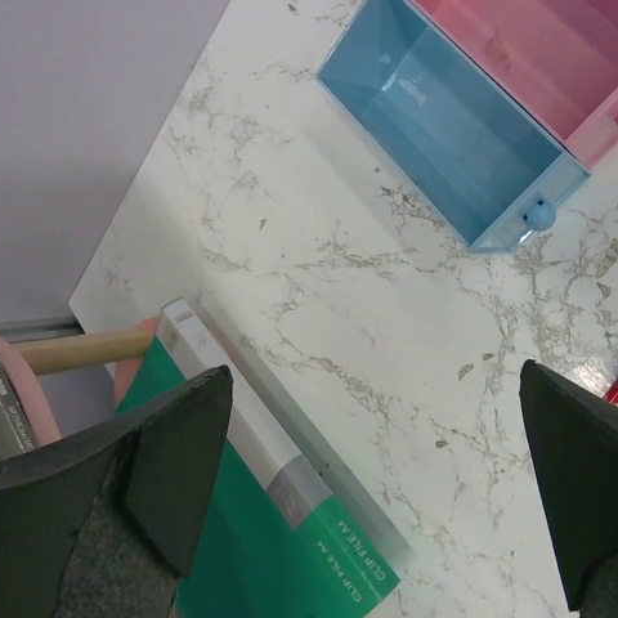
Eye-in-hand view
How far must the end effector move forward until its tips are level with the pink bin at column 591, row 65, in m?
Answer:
0.240
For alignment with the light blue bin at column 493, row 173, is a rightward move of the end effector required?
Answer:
yes
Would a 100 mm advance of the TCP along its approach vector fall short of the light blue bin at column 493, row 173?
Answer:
yes
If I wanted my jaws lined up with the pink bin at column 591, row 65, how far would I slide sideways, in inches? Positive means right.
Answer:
5.4
